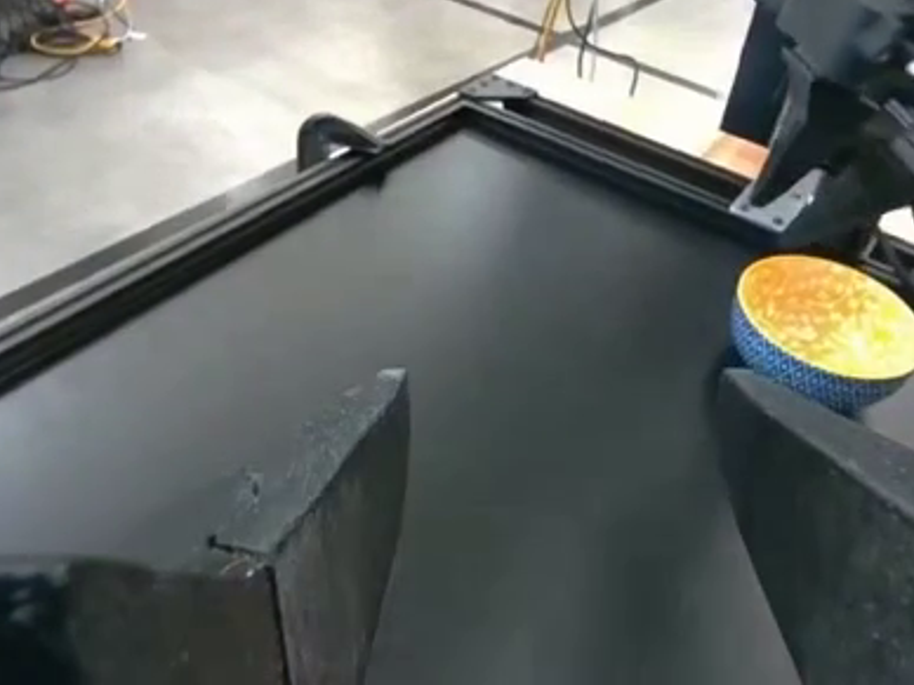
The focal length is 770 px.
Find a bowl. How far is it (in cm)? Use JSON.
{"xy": [828, 333], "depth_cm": 53.8}
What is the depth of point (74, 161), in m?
2.194
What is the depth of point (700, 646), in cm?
36.9
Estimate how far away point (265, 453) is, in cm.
43.2
